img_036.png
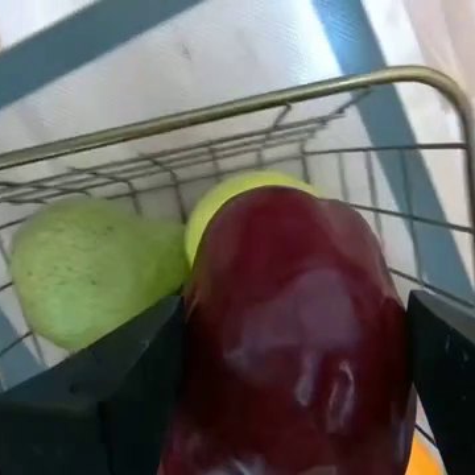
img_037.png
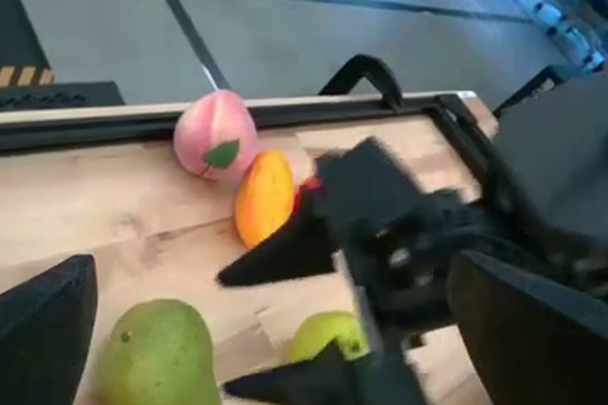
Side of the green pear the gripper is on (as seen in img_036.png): right
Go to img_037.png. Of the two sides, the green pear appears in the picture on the left.
